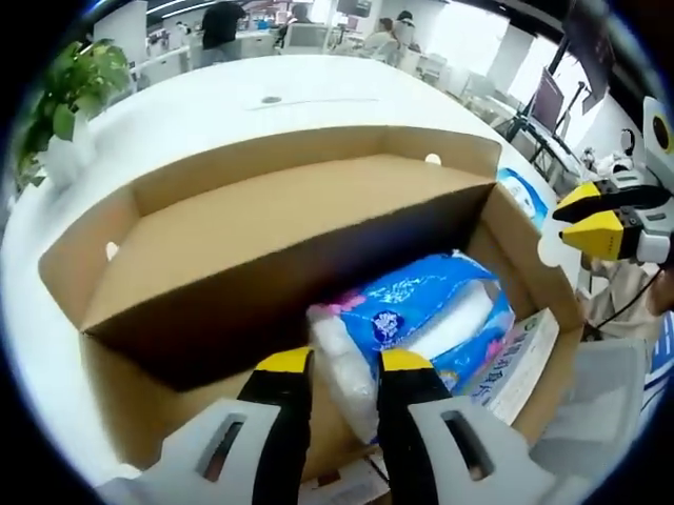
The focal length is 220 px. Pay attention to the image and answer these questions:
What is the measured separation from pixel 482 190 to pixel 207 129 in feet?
1.211

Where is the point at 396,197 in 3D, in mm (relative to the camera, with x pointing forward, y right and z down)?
(116, 28, -29)

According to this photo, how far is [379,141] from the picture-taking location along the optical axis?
0.824ft

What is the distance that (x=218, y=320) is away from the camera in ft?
0.297

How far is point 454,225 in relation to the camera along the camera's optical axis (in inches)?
6.49

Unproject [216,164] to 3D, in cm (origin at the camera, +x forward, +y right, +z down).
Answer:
(17.2, -12.1, -8.1)

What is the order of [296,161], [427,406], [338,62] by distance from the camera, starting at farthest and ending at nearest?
[338,62] > [296,161] > [427,406]

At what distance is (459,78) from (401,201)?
5.168 metres

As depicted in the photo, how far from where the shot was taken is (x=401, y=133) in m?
0.231

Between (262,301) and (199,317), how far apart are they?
0.032 metres

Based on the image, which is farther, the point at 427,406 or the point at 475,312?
the point at 475,312

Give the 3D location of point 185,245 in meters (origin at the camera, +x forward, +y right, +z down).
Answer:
(0.089, -0.079, -0.002)

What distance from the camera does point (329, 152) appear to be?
22.8 cm

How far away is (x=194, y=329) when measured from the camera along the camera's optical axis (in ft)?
0.278

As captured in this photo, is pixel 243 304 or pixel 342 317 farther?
pixel 342 317

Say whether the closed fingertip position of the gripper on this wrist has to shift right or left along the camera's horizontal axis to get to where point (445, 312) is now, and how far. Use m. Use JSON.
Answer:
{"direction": "right", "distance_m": 0.066}

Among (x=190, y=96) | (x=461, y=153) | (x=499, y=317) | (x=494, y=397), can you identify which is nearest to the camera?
(x=494, y=397)

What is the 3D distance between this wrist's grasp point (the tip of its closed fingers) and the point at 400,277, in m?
0.052

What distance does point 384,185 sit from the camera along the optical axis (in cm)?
13.7

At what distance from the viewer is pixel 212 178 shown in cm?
17.6

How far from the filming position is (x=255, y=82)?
1.288 feet

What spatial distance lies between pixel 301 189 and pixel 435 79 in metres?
4.949

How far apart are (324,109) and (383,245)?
1.080 feet

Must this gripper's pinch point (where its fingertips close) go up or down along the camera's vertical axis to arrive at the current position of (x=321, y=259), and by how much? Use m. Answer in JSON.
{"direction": "up", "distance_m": 0.046}

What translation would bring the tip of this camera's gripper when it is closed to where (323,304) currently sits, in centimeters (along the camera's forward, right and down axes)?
(0.3, -1.0, -1.9)

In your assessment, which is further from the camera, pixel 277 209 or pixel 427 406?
pixel 277 209

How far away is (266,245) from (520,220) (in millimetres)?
184
